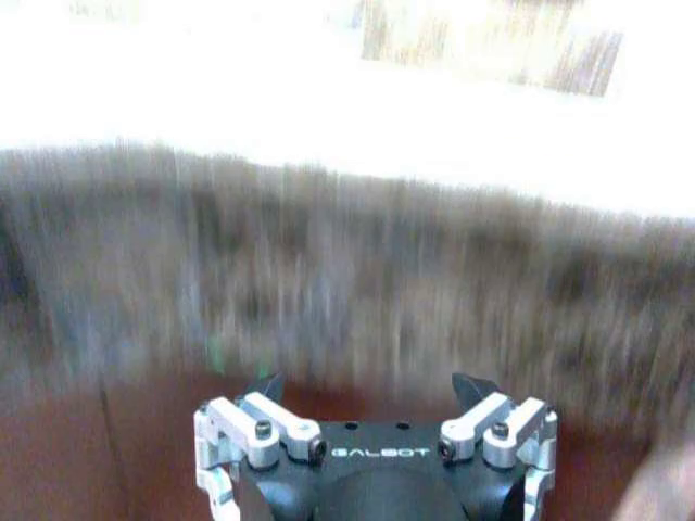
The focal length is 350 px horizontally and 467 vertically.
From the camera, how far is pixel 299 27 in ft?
1.992
